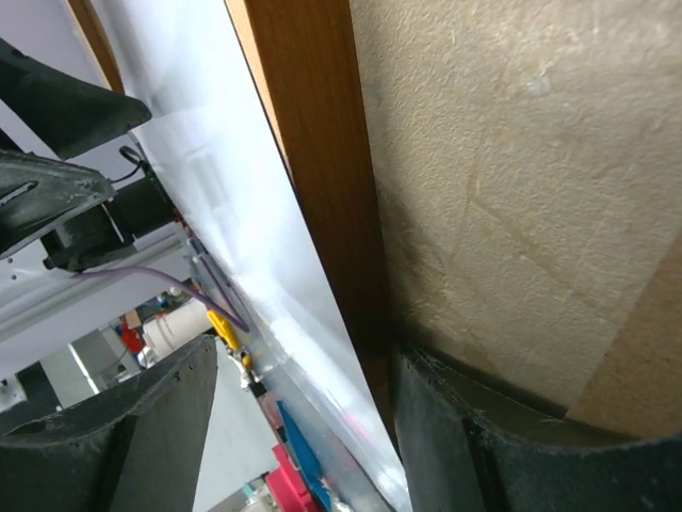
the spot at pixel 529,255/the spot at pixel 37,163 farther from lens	The spot at pixel 37,163
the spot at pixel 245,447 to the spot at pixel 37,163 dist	105.9cm
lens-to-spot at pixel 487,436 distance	6.9cm
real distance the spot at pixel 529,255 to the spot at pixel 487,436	3.1cm
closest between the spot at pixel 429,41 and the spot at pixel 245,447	The spot at pixel 429,41
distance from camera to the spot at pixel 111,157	72.2cm
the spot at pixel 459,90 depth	7.5cm
